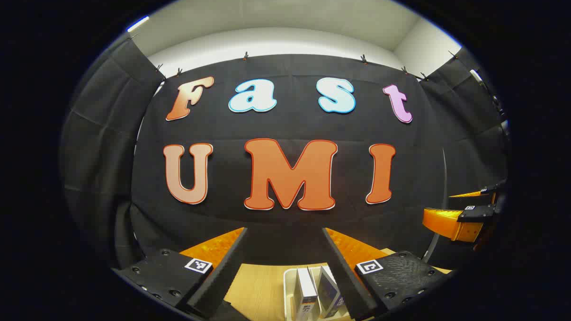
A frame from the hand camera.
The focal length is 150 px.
**what depth is the surface at (x=402, y=102) at
Report lengths in millimetres. Roughly is fine. Tell me briefly.**
Depth: 669 mm.

**The surface at (x=358, y=140) is how far from the camera? Report lengths in millimetres. Roughly is fine. Tell me briefly.**
Roughly 633 mm.

**what depth is the surface at (x=339, y=50) at
Report lengths in millimetres. Roughly is fine. Tell me briefly.**
Somewhere near 749 mm.

**The surface at (x=189, y=65) to the surface at (x=360, y=125), how far? Report lengths in millimetres. Roughly is fine. Tell me briefly.**
I'd say 1182 mm.

**Distance of the surface at (x=265, y=147) from the lens? Report lengths in millimetres. Roughly is fine. Tell me briefly.**
Its depth is about 617 mm.

**How far is the surface at (x=189, y=65) from where the picture was taken? Report lengths in millimetres. Roughly is fine. Tell me briefly.**
Close to 698 mm.

**Guess how far the surface at (x=360, y=125) is from the lens. Report lengths in millimetres. Roughly is fine. Tell me briefly.**
The camera is 643 mm from the surface at (x=360, y=125).

